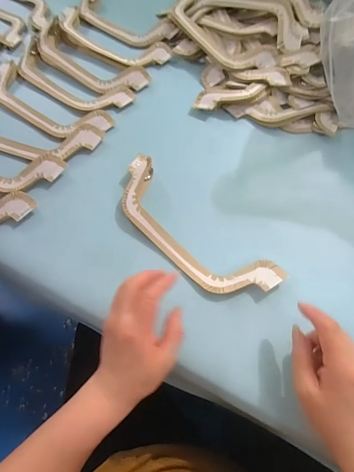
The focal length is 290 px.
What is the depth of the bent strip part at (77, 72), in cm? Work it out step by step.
Edge pixels: (39, 33), (140, 90)
Physical size ≈ 21.5 cm
Size in the image = sqrt((140 - 39)^2 + (90 - 33)^2) = 116 px
Depth = focal length * physical size / size in the image = 290 * 21.5 / 116 = 53.8 cm
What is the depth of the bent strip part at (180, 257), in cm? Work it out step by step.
Edge pixels: (129, 168), (272, 289)
Physical size ≈ 25.1 cm
Size in the image = sqrt((272 - 129)^2 + (289 - 168)^2) = 187 px
Depth = focal length * physical size / size in the image = 290 * 25.1 / 187 = 38.9 cm
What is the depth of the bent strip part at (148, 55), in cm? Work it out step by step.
Edge pixels: (59, 18), (167, 62)
Physical size ≈ 22.6 cm
Size in the image = sqrt((167 - 59)^2 + (62 - 18)^2) = 117 px
Depth = focal length * physical size / size in the image = 290 * 22.6 / 117 = 56.0 cm
